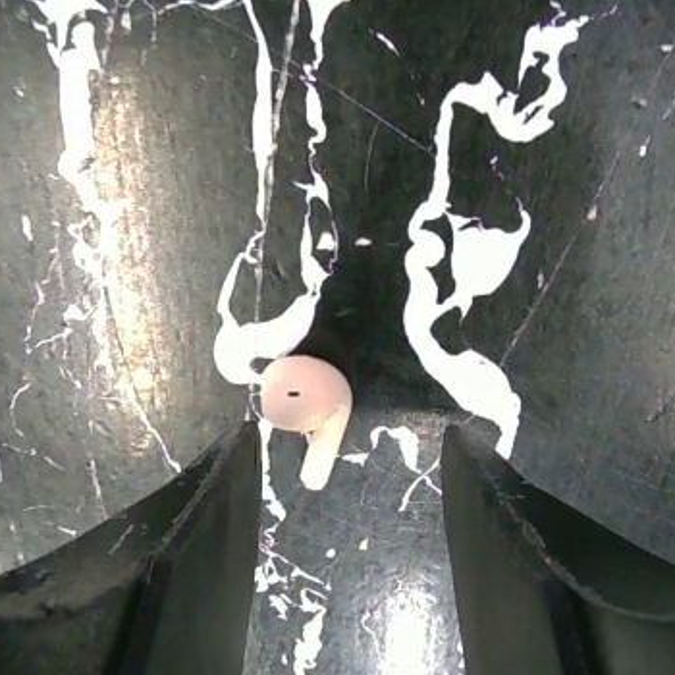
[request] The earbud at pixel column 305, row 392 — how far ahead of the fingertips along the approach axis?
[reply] About 0.009 m
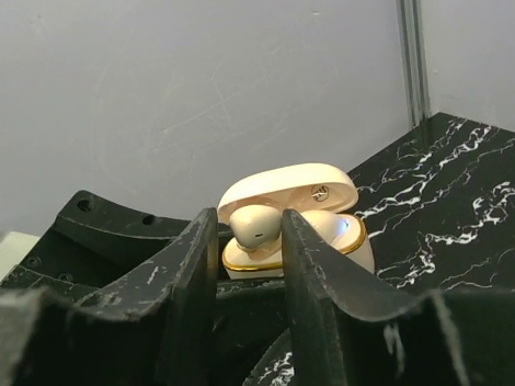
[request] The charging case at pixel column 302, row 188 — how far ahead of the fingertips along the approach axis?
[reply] About 0.009 m
